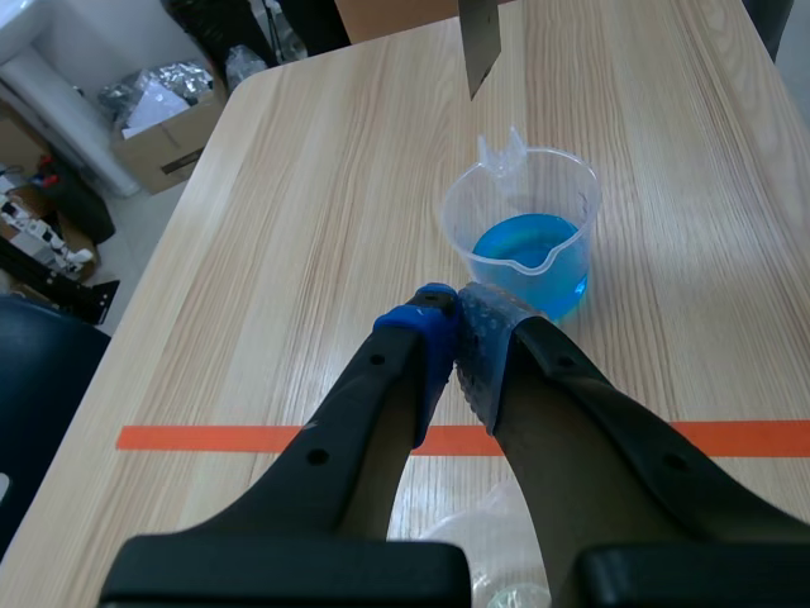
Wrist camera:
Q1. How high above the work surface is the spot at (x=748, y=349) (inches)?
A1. 0.0 in

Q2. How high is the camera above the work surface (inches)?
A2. 11.7 in

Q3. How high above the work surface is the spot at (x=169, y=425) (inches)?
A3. 0.0 in

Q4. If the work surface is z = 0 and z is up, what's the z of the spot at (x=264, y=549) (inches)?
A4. 10.0 in

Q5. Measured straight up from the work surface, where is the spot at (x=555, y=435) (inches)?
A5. 8.4 in

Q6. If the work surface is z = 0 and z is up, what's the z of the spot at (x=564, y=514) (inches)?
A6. 8.1 in

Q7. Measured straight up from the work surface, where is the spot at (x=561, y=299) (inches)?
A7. 0.9 in

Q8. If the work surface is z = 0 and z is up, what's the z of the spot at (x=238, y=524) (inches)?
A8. 9.7 in

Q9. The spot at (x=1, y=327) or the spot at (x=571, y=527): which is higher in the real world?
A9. The spot at (x=571, y=527)

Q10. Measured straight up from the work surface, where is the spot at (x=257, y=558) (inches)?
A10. 10.0 in

